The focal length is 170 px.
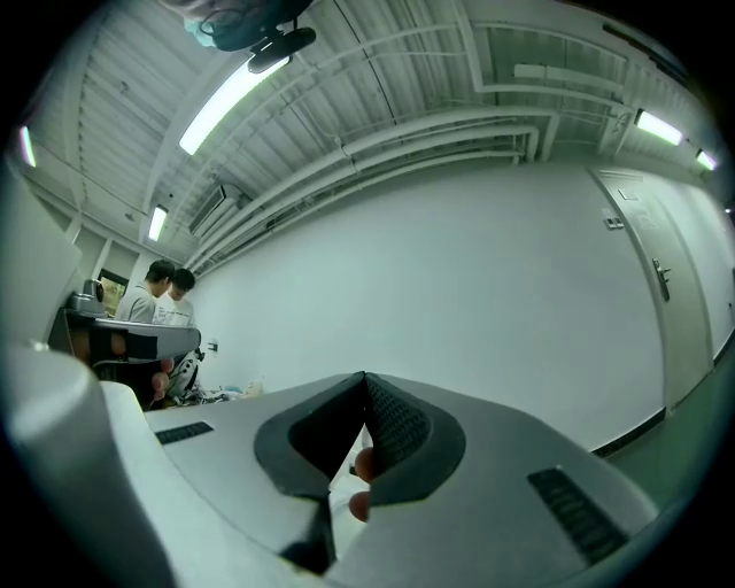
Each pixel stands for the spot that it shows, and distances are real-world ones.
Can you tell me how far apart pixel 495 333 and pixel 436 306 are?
35.4cm

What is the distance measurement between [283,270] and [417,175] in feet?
5.254

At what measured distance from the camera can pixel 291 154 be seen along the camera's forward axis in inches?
53.19

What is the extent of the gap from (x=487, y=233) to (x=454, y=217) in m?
0.258

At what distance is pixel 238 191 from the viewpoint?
5.215 feet

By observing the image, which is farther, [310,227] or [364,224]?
[310,227]

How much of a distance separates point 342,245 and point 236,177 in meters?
1.538

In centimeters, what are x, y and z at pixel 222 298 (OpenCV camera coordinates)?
(-219.5, 12.1, 219.9)

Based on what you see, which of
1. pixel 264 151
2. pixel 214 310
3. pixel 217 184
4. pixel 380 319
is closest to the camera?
pixel 380 319

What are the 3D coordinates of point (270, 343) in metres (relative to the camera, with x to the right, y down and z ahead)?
(-0.880, 0.497, 1.441)

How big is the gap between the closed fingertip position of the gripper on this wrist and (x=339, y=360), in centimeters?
109.9

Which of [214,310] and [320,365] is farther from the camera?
[214,310]

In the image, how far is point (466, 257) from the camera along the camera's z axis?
0.968 metres

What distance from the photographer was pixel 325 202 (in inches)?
61.48

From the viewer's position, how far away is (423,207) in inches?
48.27

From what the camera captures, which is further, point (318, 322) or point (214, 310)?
point (214, 310)

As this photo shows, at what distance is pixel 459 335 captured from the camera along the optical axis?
2.787ft

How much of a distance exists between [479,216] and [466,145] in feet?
2.419

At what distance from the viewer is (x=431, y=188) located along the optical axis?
4.105 feet

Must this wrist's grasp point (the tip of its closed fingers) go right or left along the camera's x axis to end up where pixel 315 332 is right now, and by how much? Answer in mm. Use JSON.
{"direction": "left", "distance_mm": 379}

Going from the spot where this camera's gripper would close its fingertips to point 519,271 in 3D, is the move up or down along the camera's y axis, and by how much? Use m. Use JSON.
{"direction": "up", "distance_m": 0.159}

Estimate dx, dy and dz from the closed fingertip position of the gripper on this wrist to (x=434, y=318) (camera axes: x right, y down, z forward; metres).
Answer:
(0.398, 0.110, 0.835)

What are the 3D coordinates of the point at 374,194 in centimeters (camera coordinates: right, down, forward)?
(8.3, -89.2, 149.6)

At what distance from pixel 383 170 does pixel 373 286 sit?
1055mm

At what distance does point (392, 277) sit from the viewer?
1.146m

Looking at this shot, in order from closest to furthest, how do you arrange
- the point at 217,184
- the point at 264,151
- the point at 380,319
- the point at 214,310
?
the point at 380,319 → the point at 264,151 → the point at 217,184 → the point at 214,310

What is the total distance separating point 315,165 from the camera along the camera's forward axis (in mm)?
1220
